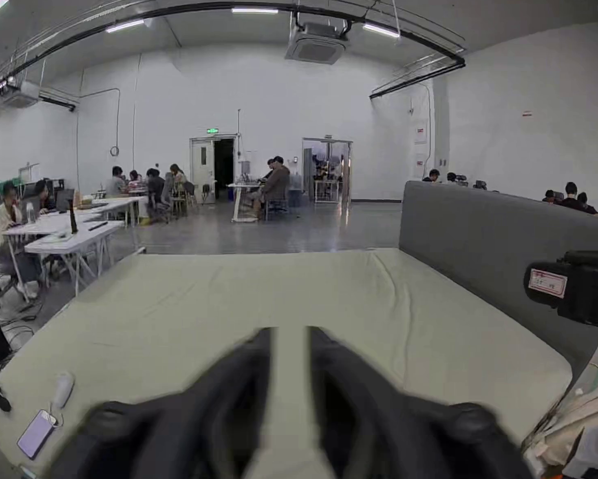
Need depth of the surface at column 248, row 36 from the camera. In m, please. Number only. 5.07
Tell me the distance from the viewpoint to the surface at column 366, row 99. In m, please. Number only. 6.79
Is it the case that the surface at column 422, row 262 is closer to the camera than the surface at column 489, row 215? no
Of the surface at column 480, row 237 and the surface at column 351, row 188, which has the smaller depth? surface at column 480, row 237
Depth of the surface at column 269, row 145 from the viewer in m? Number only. 6.71
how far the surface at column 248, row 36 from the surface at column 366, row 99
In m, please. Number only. 4.39
